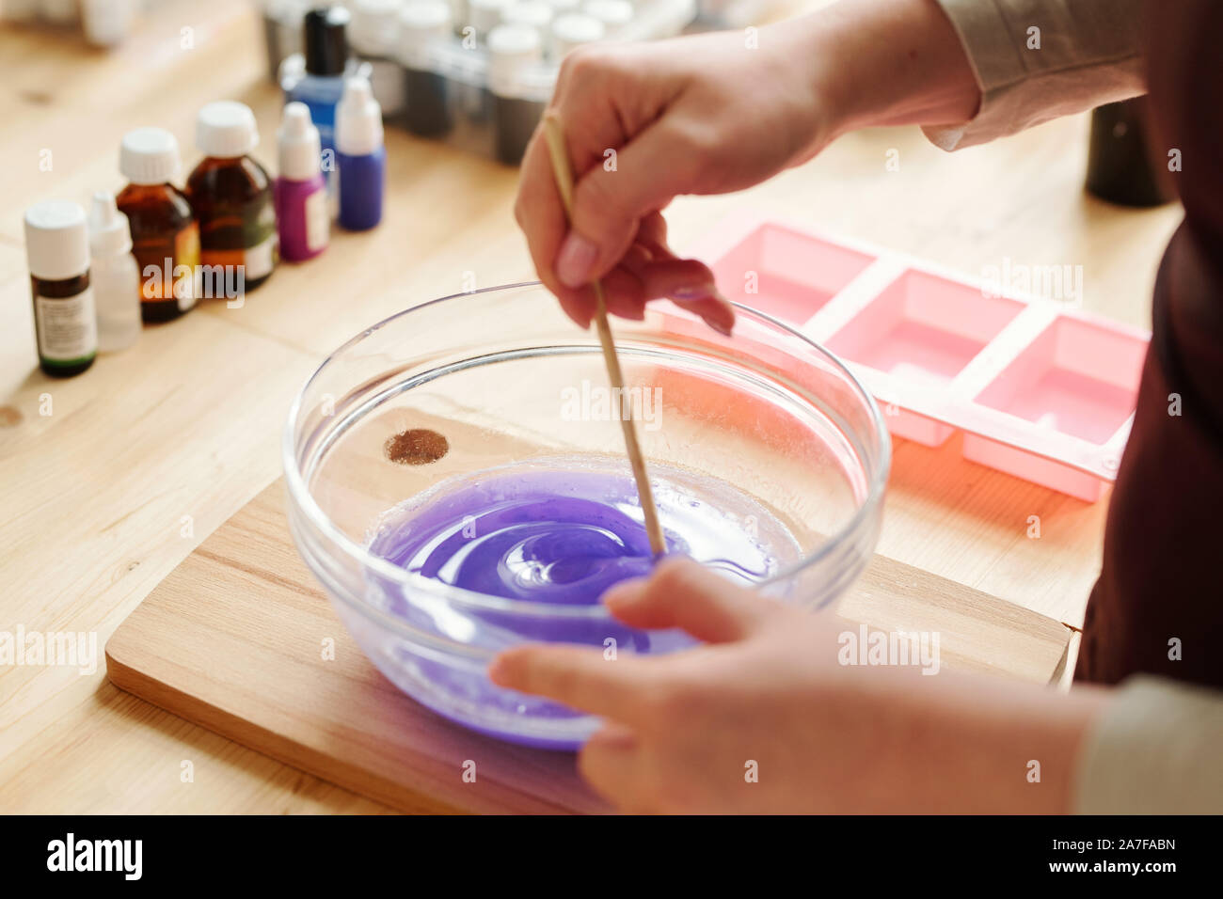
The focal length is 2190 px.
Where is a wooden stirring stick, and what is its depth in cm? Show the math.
Pixel: (606, 340)
Edges: (550, 113), (660, 553)
Apparent size = √((660 - 550)² + (553 - 113)²) = 454 px
Actual size ≈ 14.1 cm
Distance = focal length × actual size / apparent size = 2190 × 14.1 / 454 = 68.0 cm
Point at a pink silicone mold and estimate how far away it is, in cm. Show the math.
Pixel: (950, 351)
Edges: (708, 237), (1126, 435)
Apparent size = √((1126 - 708)² + (435 - 237)²) = 463 px
Actual size ≈ 18.6 cm
Distance = focal length × actual size / apparent size = 2190 × 18.6 / 463 = 88.0 cm
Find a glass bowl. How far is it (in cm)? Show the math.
Pixel: (566, 431)
Edges: (293, 509), (884, 431)
Apparent size = √((884 - 293)² + (509 - 431)²) = 596 px
Actual size ≈ 20.7 cm
Distance = focal length × actual size / apparent size = 2190 × 20.7 / 596 = 76.1 cm
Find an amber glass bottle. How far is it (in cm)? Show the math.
Pixel: (232, 202)
Edges: (223, 102), (235, 297)
Apparent size = √((235 - 223)² + (297 - 102)²) = 195 px
Actual size ≈ 8.1 cm
Distance = focal length × actual size / apparent size = 2190 × 8.1 / 195 = 91.0 cm
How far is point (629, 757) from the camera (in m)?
0.593
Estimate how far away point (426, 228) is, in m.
0.974
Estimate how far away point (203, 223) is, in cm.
90.1
